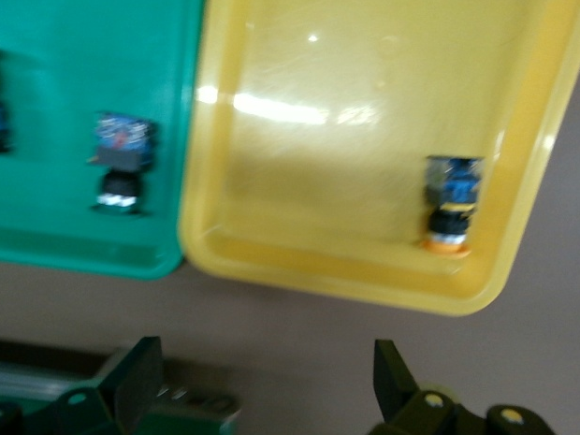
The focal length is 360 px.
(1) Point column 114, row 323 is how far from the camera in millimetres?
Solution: 323
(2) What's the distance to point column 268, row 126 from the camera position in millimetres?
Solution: 288
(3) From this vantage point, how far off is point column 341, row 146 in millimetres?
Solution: 291
